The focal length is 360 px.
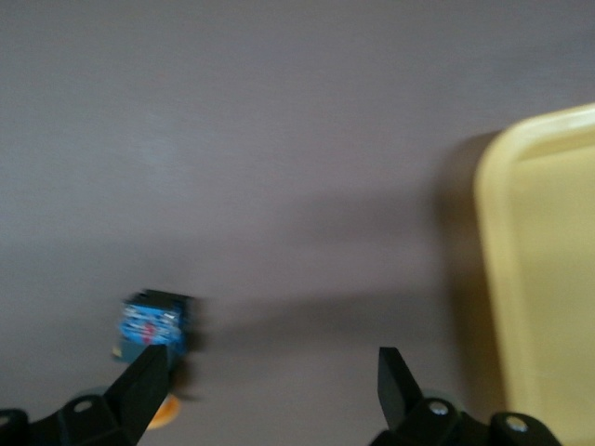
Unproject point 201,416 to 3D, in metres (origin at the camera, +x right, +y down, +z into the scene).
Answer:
(-0.071, 0.138, 0.256)

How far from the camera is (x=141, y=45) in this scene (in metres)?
0.225

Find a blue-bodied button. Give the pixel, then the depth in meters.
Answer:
[153, 323], 0.223 meters

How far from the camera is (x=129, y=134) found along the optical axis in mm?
232

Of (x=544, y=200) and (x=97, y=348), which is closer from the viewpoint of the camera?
(x=544, y=200)

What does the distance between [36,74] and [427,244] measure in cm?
27.5

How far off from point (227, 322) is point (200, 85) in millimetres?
157

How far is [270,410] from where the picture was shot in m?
0.252

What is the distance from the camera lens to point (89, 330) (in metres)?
0.252

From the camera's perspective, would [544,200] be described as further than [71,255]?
No

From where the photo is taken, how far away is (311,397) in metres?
0.249

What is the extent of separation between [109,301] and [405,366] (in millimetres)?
208

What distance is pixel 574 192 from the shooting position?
8.80 inches

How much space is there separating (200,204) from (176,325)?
3.08 inches

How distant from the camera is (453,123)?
0.220 metres

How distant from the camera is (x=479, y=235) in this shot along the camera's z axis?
0.751 feet

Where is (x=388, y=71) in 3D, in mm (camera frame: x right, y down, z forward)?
(54, -94, 219)
